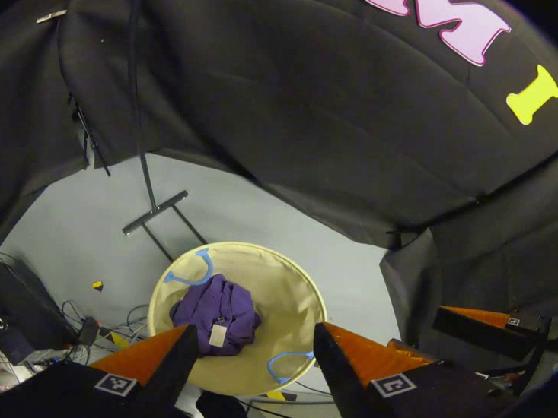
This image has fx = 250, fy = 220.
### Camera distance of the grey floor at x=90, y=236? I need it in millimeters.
730 millimeters

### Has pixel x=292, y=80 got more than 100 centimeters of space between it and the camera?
Nope

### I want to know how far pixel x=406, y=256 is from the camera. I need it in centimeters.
100 centimeters

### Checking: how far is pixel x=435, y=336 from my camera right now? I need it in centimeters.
63 centimeters

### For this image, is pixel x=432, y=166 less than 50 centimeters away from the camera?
Nope

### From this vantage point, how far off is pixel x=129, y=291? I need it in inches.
27 inches

